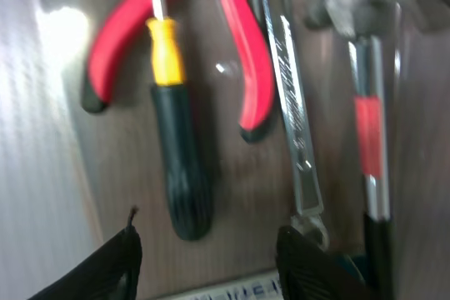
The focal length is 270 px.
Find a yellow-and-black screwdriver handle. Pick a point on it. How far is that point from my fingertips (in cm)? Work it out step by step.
Where the fingertips would meet: at (207, 248), depth ≈ 9.5 cm
Yellow-and-black screwdriver handle: at (187, 179), depth ≈ 12.1 cm
Forward = object depth - fingertip depth = 12.1 - 9.5 = 2.6 cm
Right of the fingertips ≈ -0.9 cm
Down from the fingertips ≈ -2.1 cm
Total distance = √(forward² + right² + down²) = √(2.6² + (-0.9)² + (-2.1)²) = 3.5 cm
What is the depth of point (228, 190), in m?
0.145
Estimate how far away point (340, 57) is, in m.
0.130
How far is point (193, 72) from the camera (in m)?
0.127
